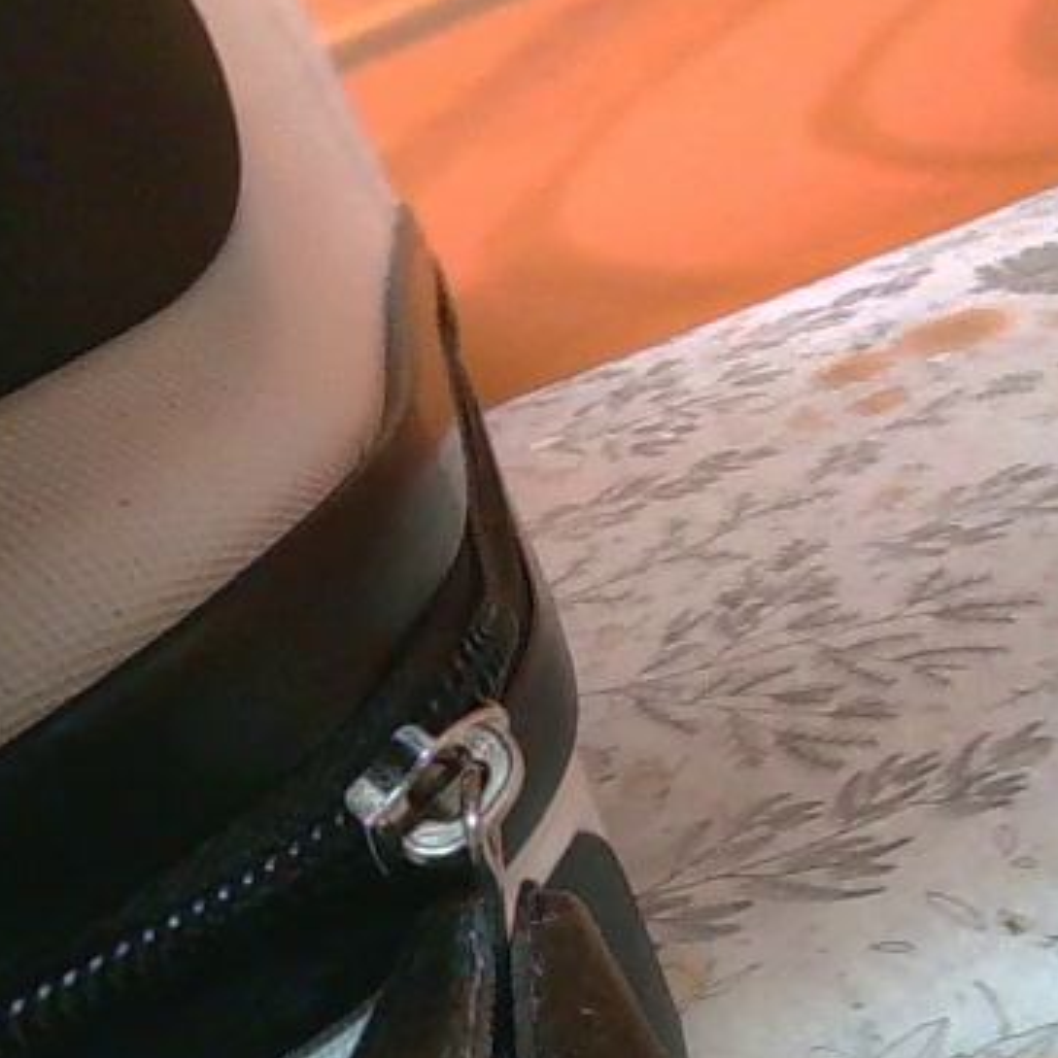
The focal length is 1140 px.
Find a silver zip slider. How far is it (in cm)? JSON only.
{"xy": [435, 797], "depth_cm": 9.4}
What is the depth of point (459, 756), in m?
0.096
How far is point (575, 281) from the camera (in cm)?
57.6
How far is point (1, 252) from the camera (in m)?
0.076
